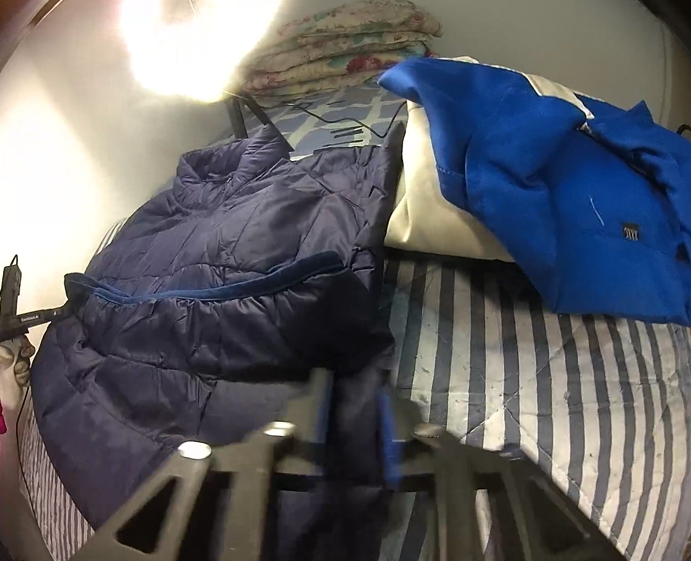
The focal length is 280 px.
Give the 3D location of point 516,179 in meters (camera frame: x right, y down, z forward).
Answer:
(0.091, -0.056, 0.124)

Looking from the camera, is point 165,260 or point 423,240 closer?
point 423,240

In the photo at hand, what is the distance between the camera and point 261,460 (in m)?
0.058

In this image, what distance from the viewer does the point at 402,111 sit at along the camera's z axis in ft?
1.640

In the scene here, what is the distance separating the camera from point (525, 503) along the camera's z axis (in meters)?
0.039

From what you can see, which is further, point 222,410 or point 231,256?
point 231,256

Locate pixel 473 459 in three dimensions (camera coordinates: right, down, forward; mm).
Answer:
(35, 48, 59)

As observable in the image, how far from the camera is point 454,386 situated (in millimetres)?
140

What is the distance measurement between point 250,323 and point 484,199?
0.140m

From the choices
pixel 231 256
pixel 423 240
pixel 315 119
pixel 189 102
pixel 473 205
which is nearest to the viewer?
pixel 473 205

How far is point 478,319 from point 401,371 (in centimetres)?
5.9

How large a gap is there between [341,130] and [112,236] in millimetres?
568

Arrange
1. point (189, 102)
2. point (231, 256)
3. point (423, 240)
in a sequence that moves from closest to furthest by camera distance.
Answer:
point (423, 240) → point (231, 256) → point (189, 102)

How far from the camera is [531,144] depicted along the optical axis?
0.127 metres

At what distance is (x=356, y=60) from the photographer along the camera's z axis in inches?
28.72

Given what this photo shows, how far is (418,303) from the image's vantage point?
0.179m

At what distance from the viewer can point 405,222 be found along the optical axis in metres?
0.174

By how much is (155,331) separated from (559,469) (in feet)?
0.916

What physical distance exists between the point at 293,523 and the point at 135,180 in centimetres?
85.6

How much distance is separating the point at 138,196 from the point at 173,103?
34.2 centimetres

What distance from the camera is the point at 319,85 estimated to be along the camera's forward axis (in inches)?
32.08

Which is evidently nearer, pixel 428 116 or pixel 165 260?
pixel 428 116

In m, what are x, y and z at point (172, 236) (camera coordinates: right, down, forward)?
(-0.238, -0.064, 0.335)
